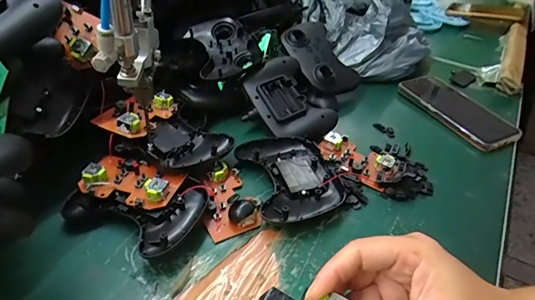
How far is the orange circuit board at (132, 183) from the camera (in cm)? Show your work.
Endpoints: (82, 176), (170, 200)
Real size ≈ 8.8 cm
Size in pixels = √((170 - 82)² + (200 - 176)²) = 91 px
Focal length ≈ 390 px
Depth = focal length × real size / size in pixels = 390 × 8.8 / 91 = 37.7 cm
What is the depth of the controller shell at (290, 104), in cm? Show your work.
Endpoints: (242, 118), (338, 118)
Real size ≈ 11.7 cm
Size in pixels = 338 - 242 = 96 px
Depth = focal length × real size / size in pixels = 390 × 11.7 / 96 = 47.5 cm
